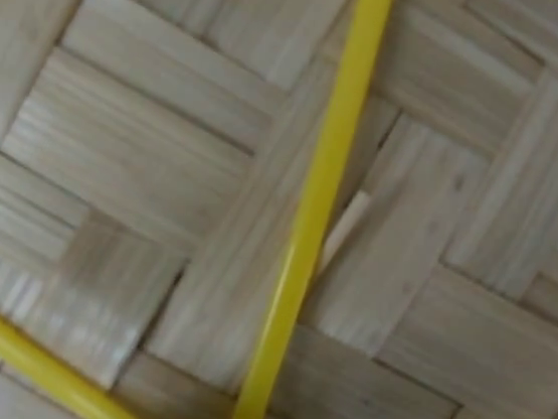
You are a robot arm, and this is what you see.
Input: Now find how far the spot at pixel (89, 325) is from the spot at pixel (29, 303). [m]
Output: approximately 0.009 m
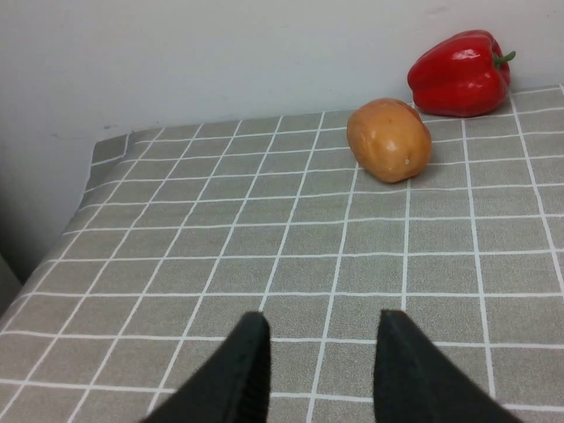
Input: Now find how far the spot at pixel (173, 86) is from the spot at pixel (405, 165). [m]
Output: approximately 0.306 m
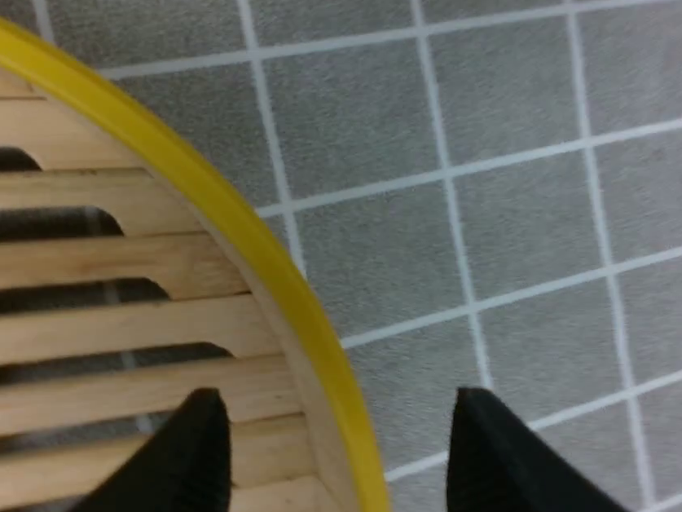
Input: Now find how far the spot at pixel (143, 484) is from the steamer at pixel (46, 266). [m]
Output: approximately 0.078 m
